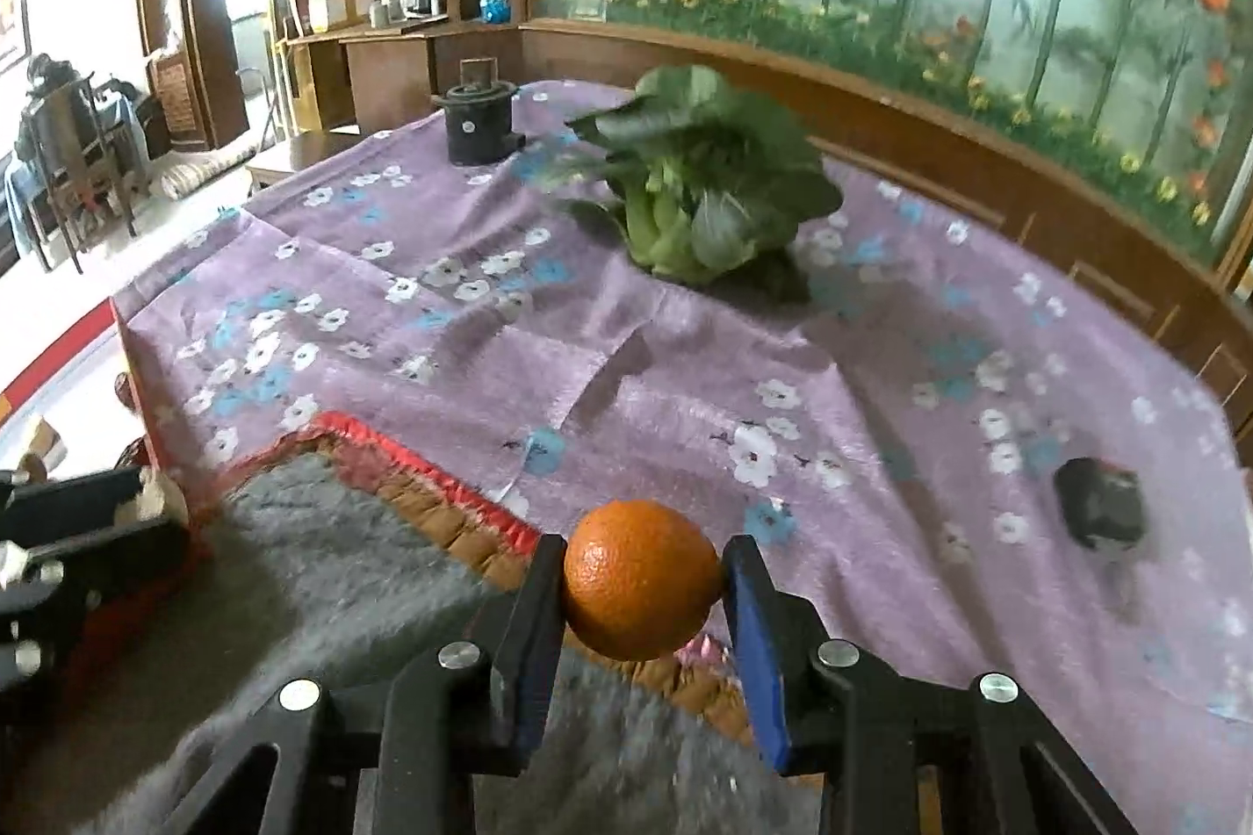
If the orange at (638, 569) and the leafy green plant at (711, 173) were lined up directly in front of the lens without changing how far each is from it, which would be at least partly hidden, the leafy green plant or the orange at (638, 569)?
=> the leafy green plant
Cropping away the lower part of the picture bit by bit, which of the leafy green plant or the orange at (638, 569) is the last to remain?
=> the leafy green plant
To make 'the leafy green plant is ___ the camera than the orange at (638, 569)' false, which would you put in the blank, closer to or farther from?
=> closer to
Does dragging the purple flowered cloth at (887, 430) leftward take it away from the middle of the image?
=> no
